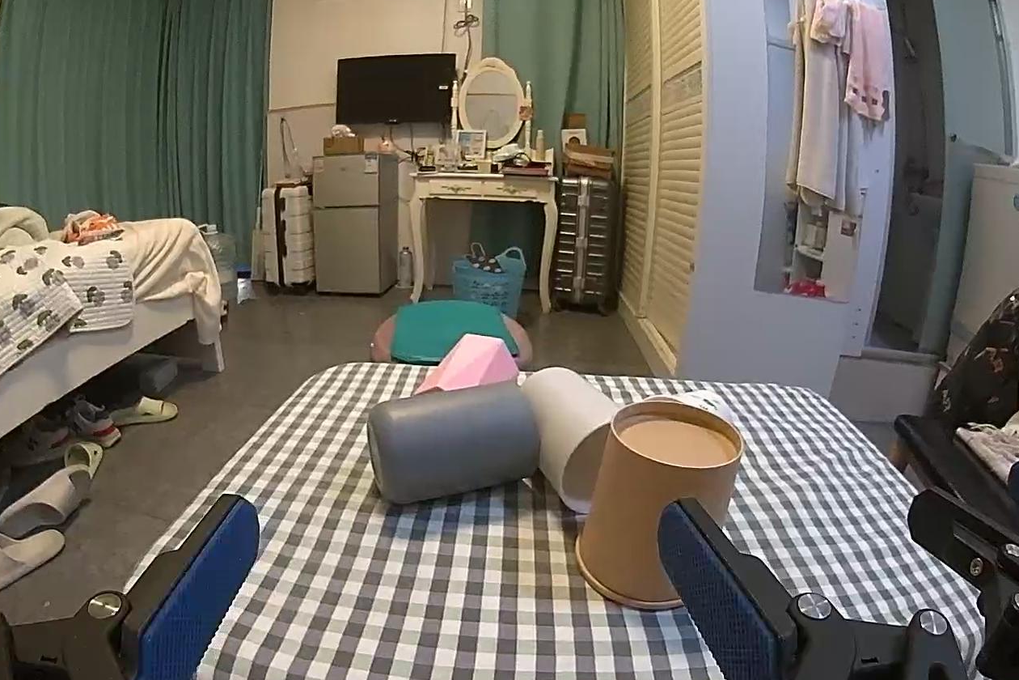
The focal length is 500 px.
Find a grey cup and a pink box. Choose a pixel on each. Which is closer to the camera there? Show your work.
Grey cup: pixel (451, 442), depth ≈ 30.7 cm
Pink box: pixel (471, 365), depth ≈ 41.4 cm
Depths: 30.7 < 41.4
Answer: grey cup
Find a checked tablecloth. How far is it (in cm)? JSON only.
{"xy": [443, 624], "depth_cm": 22.7}
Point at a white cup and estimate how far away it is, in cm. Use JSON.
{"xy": [568, 434], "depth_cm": 30.2}
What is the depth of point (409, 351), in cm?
71.7
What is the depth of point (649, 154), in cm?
202.9
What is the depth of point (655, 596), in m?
0.23
